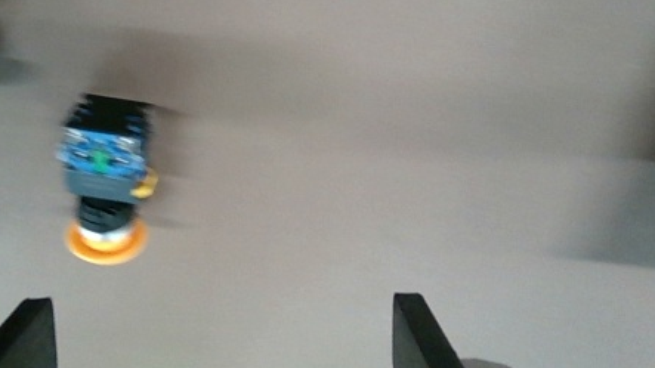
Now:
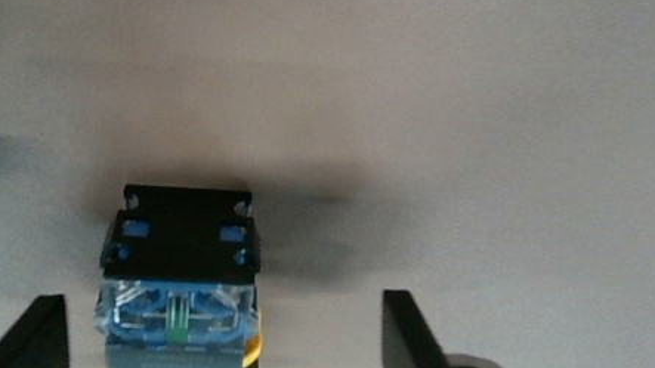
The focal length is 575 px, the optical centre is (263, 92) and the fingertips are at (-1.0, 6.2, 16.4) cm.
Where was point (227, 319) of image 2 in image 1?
[125, 159]
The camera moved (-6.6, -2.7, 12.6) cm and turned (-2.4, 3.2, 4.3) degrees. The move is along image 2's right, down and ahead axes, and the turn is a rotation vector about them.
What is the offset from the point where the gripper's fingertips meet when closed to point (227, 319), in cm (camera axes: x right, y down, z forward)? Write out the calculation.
Match in image 1: (125, 159)
Lens distortion: small
Corrected for the turn = (125, 159) rotated by (2.4, -3.2, -4.3) degrees = (96, 147)
Parallax in y = 147 − 319 = -172 px
Pixels from centre = 147 − 92 = 55 px
Depth = (focal length × move down − pixels from centre × move ahead) / parallax = (575 × (-2.7) − 55 × 12.6) / (-172) = (-1552.5 − 693) / (-172) = -2245.5 / (-172) = 13.1 cm
Right of the camera = (x − centre x) × depth / focal length = (227 − 263) × 13.1 / 575 = -0.8 cm
Down from the camera = (y − centre y) × depth / focal length = (319 − 92) × 13.1 / 575 = 5.2 cm
Offset = (right, down, depth) − fingertips = (-0.8, 5.2, 13.1) − (-1.0, 6.2, 16.4) = (0.2, -1.0, -3.3) cm
Is that point where the fingertips would close? maybe
